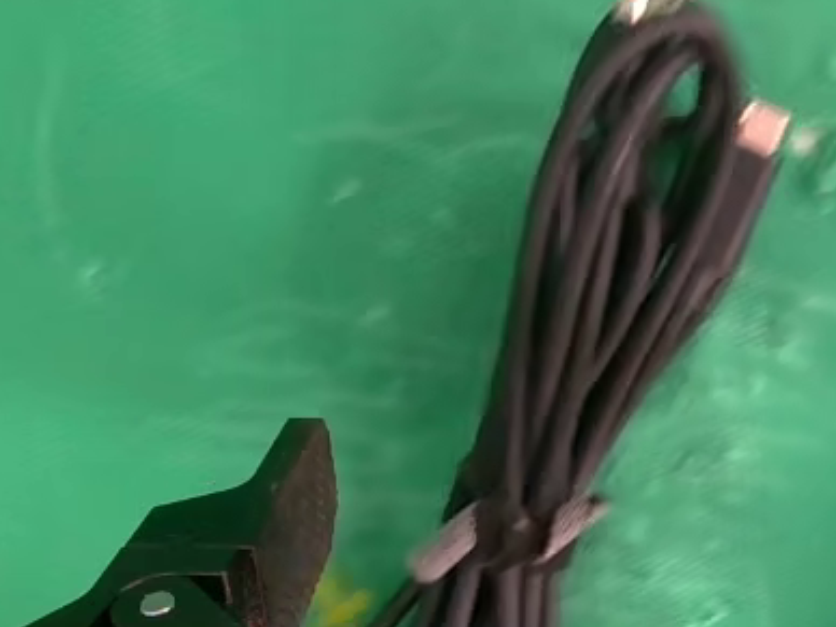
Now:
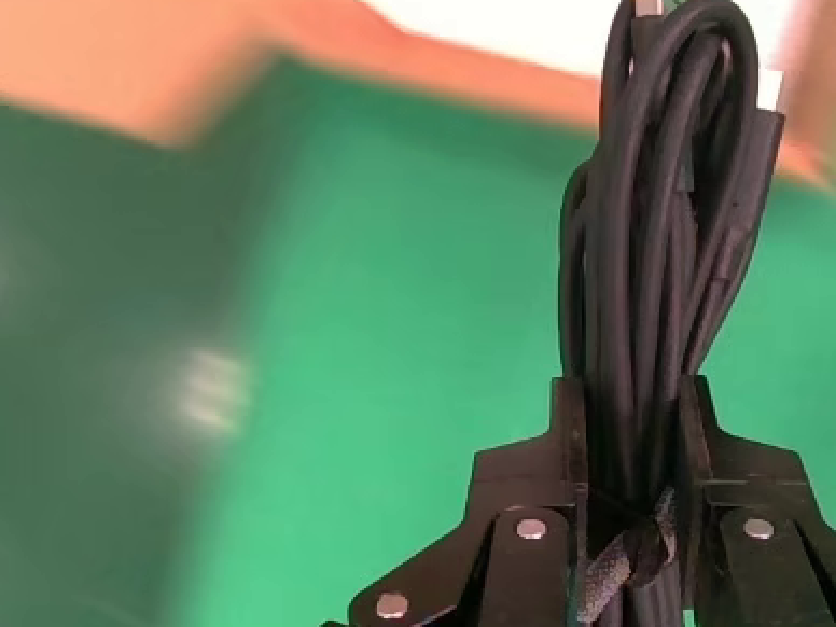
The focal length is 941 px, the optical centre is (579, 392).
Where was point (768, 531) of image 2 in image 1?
on the gripper
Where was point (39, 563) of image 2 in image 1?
out of view
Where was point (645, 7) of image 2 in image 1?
moved
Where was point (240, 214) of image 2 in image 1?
out of view
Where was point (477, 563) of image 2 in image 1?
on the gripper
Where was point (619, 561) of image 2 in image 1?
moved
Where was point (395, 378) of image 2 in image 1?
out of view
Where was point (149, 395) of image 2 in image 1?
out of view
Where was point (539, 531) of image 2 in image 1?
on the gripper
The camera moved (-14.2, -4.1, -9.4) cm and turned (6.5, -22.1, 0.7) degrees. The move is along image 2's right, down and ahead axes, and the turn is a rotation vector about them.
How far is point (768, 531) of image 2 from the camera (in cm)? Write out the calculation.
In image 1: it moves with the camera, so can't triangulate
Estimated depth ≈ 11.9 cm
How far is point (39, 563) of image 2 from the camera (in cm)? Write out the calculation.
In image 1: out of view, so can't triangulate
Estimated depth ≈ 41.6 cm
